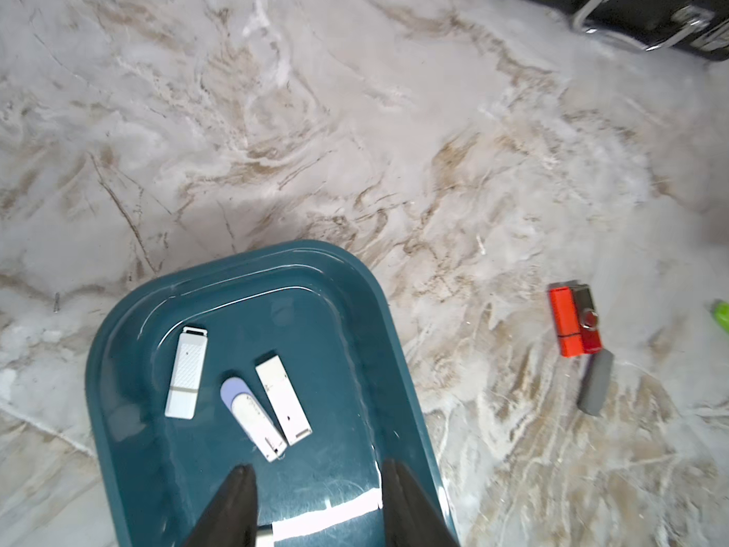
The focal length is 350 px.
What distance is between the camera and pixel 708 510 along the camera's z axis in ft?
1.15

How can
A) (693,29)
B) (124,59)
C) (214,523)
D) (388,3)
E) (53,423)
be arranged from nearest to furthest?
(214,523), (53,423), (124,59), (388,3), (693,29)

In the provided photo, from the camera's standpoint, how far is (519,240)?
0.33 metres

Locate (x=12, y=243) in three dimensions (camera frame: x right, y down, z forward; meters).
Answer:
(-0.229, -0.018, 0.202)

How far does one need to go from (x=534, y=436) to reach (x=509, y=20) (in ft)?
1.16

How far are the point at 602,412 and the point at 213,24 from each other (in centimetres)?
44.2

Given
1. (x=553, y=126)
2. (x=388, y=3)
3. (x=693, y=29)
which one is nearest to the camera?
(x=388, y=3)

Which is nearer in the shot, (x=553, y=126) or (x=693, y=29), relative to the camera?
(x=553, y=126)

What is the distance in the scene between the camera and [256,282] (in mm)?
239

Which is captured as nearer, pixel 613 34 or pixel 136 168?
pixel 136 168

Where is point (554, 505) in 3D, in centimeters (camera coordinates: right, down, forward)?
(15.2, 17.7, 30.2)

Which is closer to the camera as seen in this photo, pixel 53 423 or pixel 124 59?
pixel 53 423

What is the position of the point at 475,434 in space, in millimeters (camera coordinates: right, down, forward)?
(85, 120, 288)

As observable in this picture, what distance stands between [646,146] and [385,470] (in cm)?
43.5

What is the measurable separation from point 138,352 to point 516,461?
0.29m

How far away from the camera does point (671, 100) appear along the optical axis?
408 mm

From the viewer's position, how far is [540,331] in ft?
1.05

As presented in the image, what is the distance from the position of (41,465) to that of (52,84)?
0.24m

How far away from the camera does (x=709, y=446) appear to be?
361 millimetres

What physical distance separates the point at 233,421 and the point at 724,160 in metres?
0.54

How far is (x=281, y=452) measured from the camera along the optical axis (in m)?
0.23

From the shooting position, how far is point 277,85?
27.4cm

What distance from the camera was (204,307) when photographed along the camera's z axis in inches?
9.03
